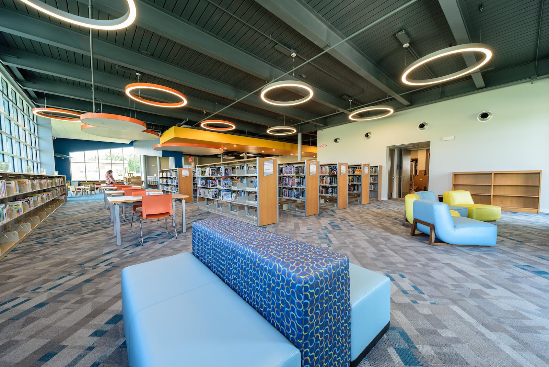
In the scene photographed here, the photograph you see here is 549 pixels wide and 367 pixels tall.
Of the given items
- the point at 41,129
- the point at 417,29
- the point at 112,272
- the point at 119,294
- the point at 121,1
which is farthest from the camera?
the point at 41,129

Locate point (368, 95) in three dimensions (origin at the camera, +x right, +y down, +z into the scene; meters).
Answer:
(4.17, -3.91, 8.55)

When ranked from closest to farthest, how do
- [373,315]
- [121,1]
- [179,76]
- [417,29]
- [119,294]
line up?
[373,315] → [119,294] → [121,1] → [417,29] → [179,76]

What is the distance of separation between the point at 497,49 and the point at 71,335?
34.3 feet

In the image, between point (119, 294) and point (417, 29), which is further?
point (417, 29)

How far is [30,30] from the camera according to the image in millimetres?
4141

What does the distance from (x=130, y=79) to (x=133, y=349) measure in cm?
843

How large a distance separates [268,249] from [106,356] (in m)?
1.52

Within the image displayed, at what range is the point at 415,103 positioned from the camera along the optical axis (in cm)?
840

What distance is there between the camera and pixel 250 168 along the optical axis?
571 cm

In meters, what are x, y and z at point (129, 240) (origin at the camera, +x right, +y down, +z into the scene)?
(-3.03, 1.19, 4.00)

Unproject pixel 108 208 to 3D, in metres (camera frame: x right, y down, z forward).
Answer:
(-6.70, 0.99, 7.73)

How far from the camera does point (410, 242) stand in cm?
367

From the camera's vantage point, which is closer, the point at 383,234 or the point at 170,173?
the point at 383,234

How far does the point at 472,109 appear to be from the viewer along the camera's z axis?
729 cm

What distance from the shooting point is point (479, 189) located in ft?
23.7

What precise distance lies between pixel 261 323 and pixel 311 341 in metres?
0.28

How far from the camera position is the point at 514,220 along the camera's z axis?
5277 mm

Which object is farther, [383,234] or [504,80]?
[504,80]

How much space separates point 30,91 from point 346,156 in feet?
47.3

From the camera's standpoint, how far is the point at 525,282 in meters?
2.28

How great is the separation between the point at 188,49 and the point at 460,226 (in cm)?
742

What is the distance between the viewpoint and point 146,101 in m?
5.97
